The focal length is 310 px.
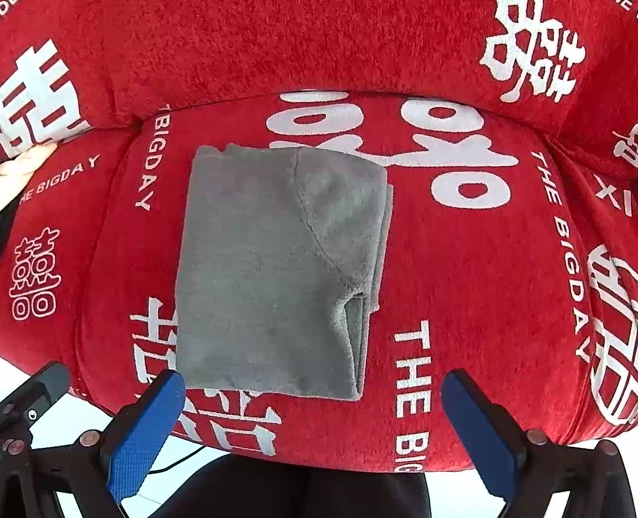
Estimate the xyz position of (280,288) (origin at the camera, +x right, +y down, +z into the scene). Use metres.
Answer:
(-0.038, 0.029, 0.299)

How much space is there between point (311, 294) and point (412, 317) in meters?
0.118

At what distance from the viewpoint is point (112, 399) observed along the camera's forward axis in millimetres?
349

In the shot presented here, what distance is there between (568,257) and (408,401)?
30.4 centimetres

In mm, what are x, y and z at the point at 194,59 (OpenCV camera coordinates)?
(-168, -281, 336)

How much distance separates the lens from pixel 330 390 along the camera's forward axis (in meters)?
0.277

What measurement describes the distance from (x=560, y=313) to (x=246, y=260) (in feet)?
1.295

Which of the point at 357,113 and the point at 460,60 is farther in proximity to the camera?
the point at 357,113

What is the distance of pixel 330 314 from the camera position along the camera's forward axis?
0.285 metres

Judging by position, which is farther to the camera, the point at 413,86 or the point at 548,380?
the point at 413,86

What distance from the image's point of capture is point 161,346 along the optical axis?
339mm

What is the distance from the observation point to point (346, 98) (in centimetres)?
42.6

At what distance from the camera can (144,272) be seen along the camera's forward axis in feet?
1.203

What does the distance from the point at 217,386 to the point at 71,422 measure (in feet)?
3.389

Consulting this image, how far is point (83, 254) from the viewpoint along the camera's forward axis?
1.332 feet

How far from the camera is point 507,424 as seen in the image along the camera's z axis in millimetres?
71

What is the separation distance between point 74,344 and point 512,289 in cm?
64.2

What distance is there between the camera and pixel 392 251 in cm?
34.6

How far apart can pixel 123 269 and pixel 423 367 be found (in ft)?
1.356

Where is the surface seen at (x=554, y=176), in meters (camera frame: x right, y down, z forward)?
(0.380, -0.142, 0.379)

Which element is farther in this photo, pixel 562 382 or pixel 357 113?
pixel 357 113
